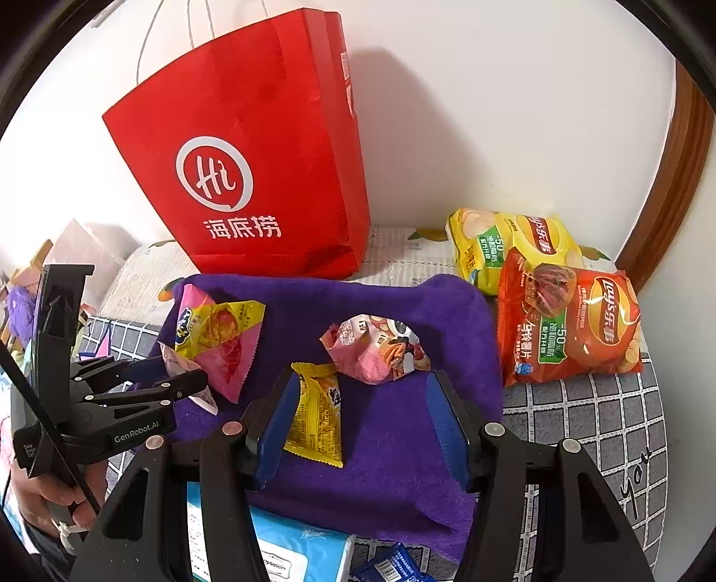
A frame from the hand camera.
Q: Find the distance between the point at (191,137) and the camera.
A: 16.2 cm
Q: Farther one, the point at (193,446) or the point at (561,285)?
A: the point at (561,285)
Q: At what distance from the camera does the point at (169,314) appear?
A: 26.6 cm
